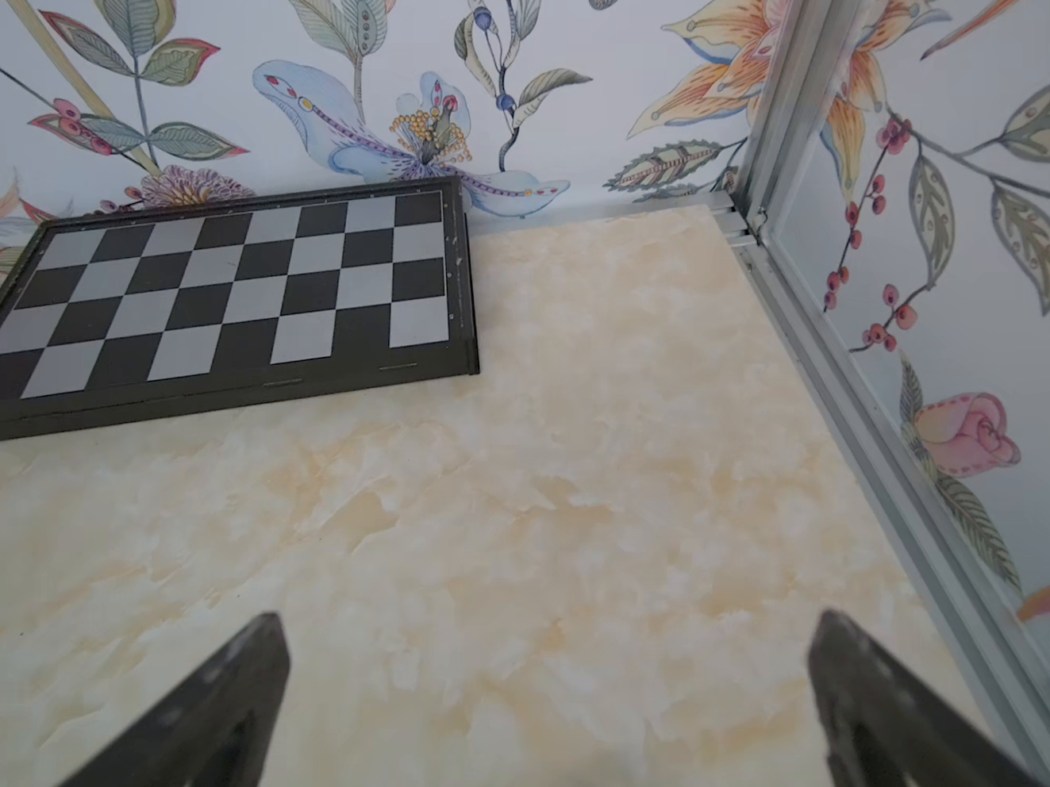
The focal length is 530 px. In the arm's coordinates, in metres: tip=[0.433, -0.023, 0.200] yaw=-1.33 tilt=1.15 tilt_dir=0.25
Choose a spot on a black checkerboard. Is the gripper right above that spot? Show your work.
Black checkerboard: at (282, 293)
Where the gripper would land: (562, 753)
Offset right in the picture ~ -0.180 m
Offset up in the picture ~ 0.227 m
Picture right, in the arm's axes = (cos(yaw), sin(yaw)) = (cos(-1.33), sin(-1.33)) = (0.238, -0.971)
Picture up, in the arm's axes = (-sin(yaw), cos(yaw)) = (0.971, 0.238)
Move = offset right * picture right + offset up * picture up = -0.180 * (0.238, -0.971) + 0.227 * (0.971, 0.238) = (0.178, 0.229) m
New position = tip + move = (0.433, -0.023) + (0.178, 0.229) = (0.611, 0.206) m
Distance to move = sqrt(0.178**2 + 0.229**2) = 0.290 m
Lined up (within 0.02 m)? 0.290 >= 0.02, so no
